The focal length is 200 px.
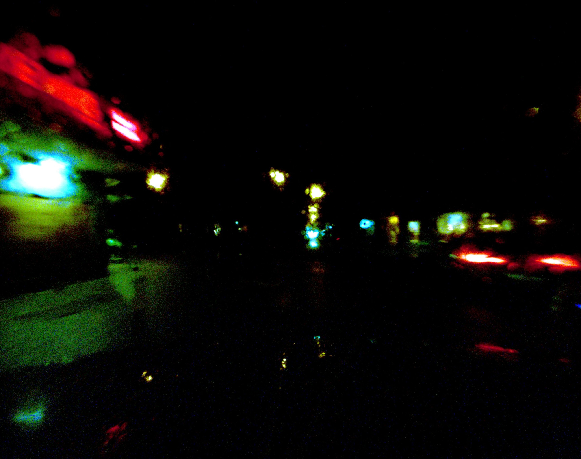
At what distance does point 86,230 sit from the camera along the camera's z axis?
20.6 feet

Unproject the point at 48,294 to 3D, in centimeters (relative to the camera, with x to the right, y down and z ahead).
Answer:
(-632, 163, 531)

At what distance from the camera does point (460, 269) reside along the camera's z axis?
17.1 feet

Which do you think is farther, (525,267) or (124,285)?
(124,285)

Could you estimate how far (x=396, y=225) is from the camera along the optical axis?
22452 mm

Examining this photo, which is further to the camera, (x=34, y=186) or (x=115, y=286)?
(x=115, y=286)

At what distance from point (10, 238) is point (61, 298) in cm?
173

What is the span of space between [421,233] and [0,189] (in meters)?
24.6

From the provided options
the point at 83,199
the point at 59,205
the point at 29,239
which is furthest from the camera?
the point at 83,199

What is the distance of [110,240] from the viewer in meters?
6.79

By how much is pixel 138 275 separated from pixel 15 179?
4.28 m

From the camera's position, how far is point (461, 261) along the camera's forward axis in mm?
5368

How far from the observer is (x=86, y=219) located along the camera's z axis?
6.30 m

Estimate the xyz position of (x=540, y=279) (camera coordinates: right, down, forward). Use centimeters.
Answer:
(484, 94, 397)

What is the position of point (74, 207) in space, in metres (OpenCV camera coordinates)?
(-6.37, -0.70, 5.99)

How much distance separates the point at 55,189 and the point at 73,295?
2.89 meters

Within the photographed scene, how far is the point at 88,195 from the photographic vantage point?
250 inches

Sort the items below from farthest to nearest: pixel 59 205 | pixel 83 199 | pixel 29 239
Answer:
pixel 83 199 → pixel 59 205 → pixel 29 239

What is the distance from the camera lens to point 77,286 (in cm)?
597

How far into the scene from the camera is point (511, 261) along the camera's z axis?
421 centimetres

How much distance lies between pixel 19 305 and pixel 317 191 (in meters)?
36.1

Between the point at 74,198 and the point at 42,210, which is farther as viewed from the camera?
the point at 74,198

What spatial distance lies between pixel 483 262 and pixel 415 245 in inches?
717
